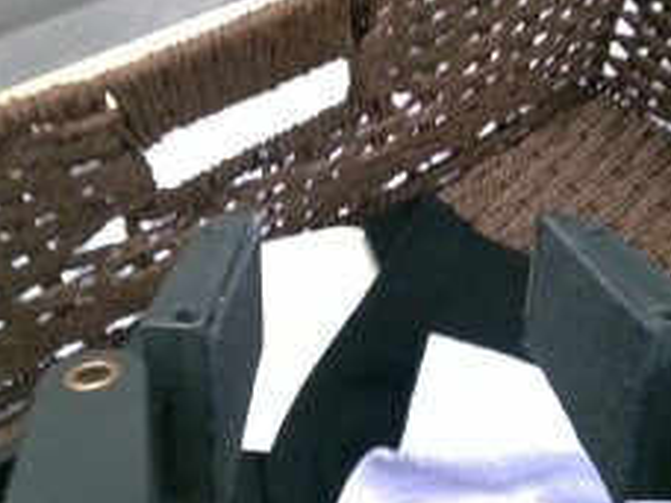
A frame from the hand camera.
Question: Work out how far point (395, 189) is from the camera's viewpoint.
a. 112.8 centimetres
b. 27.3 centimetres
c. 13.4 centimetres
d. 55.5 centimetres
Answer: b

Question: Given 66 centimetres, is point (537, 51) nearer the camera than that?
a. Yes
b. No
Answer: a

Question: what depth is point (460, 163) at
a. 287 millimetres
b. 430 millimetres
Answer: a

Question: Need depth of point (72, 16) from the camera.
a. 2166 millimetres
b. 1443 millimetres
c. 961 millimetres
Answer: b

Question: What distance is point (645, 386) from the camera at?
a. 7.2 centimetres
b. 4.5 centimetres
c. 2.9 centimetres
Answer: a

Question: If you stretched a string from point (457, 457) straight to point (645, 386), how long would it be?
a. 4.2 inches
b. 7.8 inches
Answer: a

